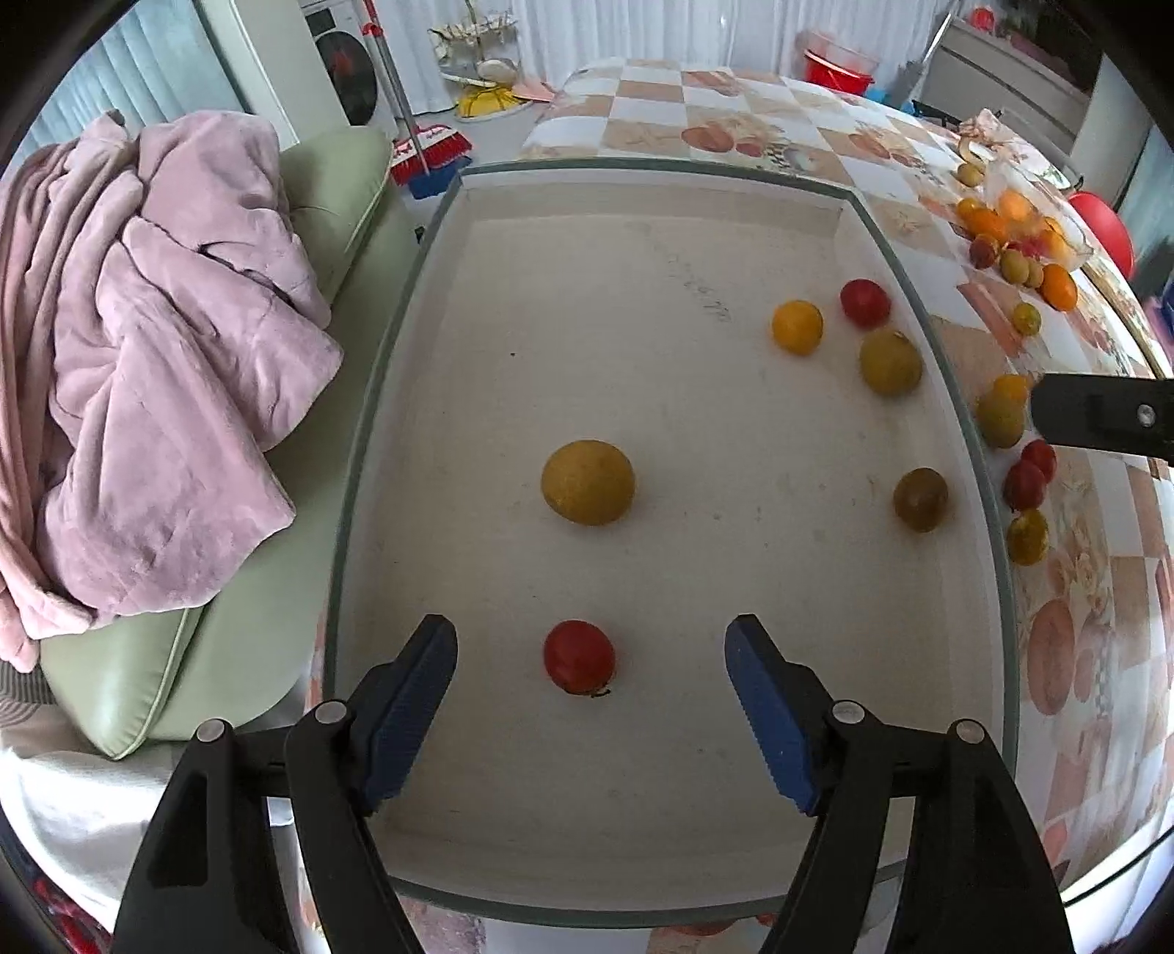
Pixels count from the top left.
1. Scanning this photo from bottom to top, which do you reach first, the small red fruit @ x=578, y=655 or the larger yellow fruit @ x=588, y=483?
the small red fruit
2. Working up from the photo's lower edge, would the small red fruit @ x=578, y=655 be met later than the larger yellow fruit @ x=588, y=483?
no
